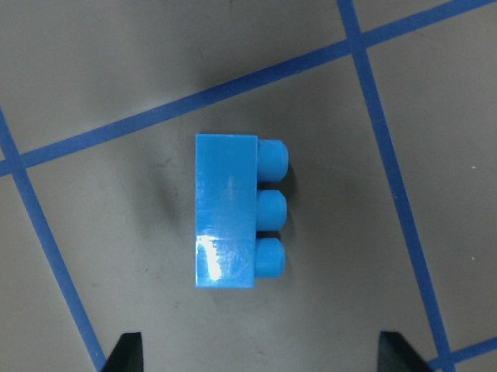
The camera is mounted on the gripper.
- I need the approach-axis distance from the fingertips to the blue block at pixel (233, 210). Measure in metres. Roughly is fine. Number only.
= 0.08
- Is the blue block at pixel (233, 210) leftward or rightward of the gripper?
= left
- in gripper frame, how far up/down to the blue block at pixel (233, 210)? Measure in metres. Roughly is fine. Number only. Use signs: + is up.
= 0.04
